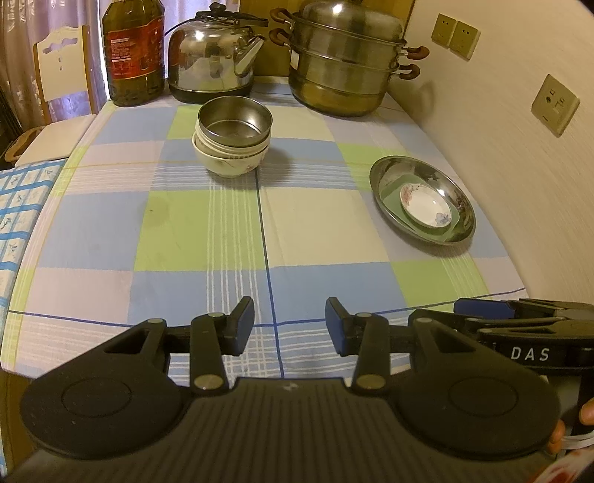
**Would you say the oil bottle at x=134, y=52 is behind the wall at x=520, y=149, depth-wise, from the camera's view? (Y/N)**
Y

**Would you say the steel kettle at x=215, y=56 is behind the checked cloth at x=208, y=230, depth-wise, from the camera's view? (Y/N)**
Y

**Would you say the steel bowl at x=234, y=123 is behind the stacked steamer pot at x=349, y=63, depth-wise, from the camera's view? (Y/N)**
N

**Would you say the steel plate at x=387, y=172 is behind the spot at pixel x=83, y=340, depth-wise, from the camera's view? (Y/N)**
Y

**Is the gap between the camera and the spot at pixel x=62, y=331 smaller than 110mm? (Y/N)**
N

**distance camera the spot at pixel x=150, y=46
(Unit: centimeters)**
46.7cm

